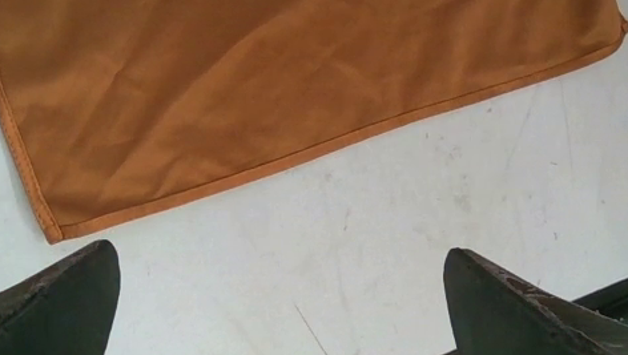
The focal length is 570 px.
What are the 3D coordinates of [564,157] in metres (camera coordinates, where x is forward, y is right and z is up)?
(0.472, 0.202, 0.016)

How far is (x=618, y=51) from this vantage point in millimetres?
497

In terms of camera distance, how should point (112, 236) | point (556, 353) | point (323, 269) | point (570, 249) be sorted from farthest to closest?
point (570, 249)
point (323, 269)
point (112, 236)
point (556, 353)

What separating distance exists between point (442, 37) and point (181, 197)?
221 mm

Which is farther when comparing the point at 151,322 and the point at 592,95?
the point at 592,95

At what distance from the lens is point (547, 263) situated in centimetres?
46.5

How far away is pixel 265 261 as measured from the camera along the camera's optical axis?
0.37 m

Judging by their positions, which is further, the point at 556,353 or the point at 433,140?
the point at 433,140

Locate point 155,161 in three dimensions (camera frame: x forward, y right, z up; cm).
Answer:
(33.5, -9.5, 0.9)

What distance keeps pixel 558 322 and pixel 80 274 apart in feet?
0.31

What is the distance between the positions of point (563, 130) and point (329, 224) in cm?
22.0

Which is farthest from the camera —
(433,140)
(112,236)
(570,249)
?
(570,249)

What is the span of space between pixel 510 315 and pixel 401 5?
333 mm

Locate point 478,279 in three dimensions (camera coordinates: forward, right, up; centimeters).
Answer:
(12.6, 3.6, -2.2)

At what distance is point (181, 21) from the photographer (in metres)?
0.34

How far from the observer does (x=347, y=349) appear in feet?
1.28

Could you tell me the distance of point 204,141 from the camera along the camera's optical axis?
13.69 inches

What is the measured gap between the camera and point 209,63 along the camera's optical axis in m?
0.35

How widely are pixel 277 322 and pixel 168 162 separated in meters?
0.12

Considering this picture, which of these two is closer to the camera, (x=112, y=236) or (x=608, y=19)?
(x=112, y=236)

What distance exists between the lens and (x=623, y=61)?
500 millimetres

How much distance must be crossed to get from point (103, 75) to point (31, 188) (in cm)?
7.5

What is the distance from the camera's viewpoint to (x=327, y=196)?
1.260 feet
